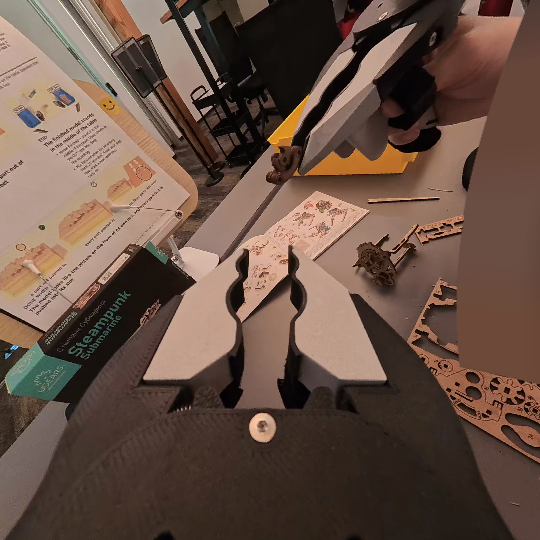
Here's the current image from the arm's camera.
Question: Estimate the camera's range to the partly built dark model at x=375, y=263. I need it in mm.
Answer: About 292 mm

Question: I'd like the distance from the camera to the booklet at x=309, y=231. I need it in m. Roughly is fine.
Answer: About 0.43 m

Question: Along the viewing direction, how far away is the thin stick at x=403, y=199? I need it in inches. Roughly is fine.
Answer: About 15 in

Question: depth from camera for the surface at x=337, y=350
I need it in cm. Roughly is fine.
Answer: About 7 cm

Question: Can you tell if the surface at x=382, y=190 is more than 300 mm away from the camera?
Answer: Yes

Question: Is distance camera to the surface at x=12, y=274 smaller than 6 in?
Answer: No

